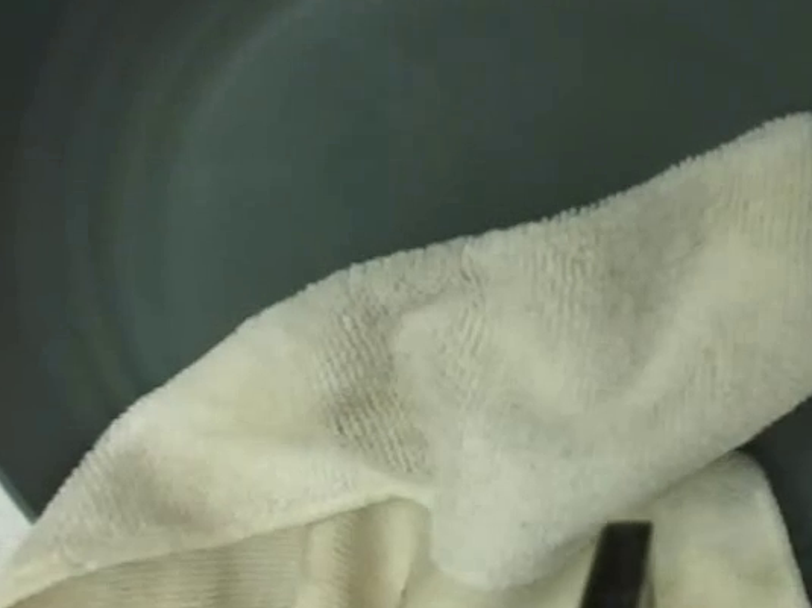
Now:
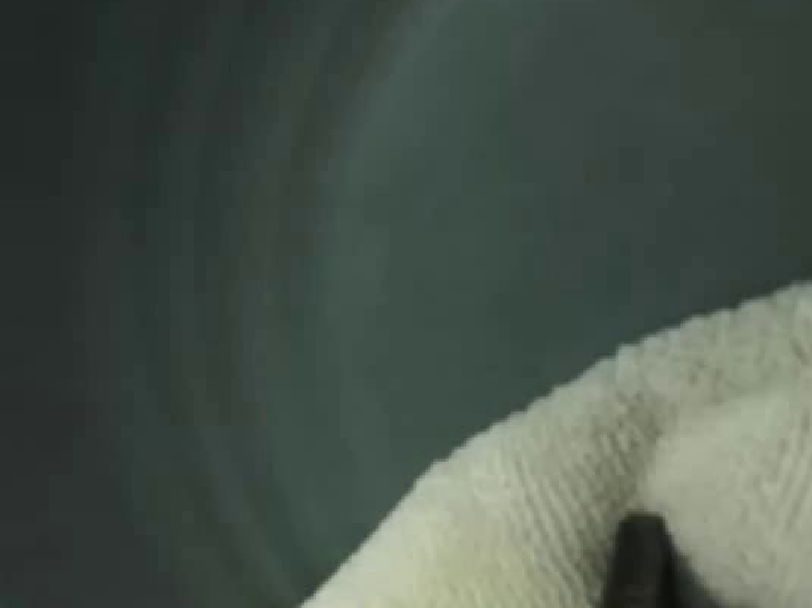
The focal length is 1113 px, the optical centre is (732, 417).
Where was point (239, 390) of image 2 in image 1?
[102, 245]
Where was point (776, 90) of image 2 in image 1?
[448, 92]
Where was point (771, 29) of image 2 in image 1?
[446, 60]
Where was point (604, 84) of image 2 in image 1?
[352, 79]
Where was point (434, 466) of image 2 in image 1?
[233, 299]
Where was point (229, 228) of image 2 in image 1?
[113, 142]
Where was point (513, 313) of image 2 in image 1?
[290, 206]
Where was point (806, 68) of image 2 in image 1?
[465, 82]
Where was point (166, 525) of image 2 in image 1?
[43, 332]
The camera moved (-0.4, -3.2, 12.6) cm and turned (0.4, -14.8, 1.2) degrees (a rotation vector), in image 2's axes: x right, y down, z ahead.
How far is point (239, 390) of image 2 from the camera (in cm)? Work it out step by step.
Match in image 1: (102, 245)
Lens distortion: small
With the camera's turn undone = (102, 245) rotated by (-0.4, 14.8, -1.2) degrees = (437, 279)
Disparity in x = 437 - 239 = 198 px
Pixels from centre = 437 - 732 = -295 px
Depth = (focal length * move right - pixels from centre * move ahead) / disparity = (1113 * (-0.4) - (-295) * 12.6) / 198 = (-445.2 - (-3717)) / 198 = 3271.8 / 198 = 16.5 cm
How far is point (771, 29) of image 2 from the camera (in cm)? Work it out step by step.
Match in image 1: (446, 60)
Lens distortion: small
With the camera's turn undone = (446, 60) rotated by (-0.4, 14.8, -1.2) degrees = (733, 83)
Disparity in y = 83 - 29 = 54 px
Pixels from centre = 83 - 417 = -334 px
Depth = (focal length * move down - pixels from centre * move ahead) / disparity = (1113 * (-3.2) - (-334) * 12.6) / 54 = (-3561.6 - (-4208.4)) / 54 = 646.8 / 54 = 12.0 cm
